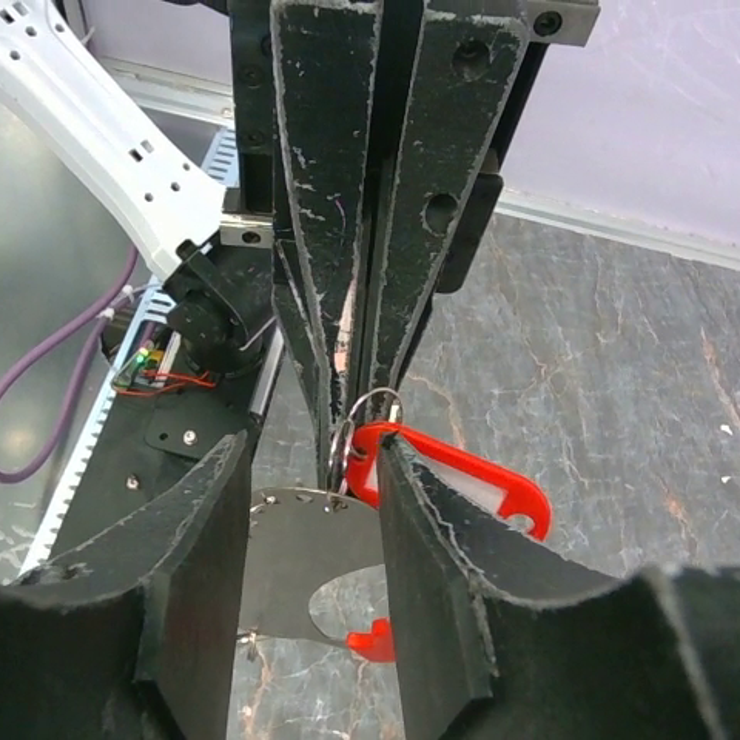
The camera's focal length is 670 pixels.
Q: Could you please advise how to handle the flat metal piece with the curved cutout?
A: Grip it gently by its edge.
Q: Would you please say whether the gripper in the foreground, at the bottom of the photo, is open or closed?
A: It is open.
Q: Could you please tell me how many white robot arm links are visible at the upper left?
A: There is one white arm link at the upper left.
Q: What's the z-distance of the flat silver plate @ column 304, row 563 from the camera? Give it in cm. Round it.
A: 19 centimetres
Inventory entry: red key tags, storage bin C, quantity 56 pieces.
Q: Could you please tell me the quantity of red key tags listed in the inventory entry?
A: 56 pieces
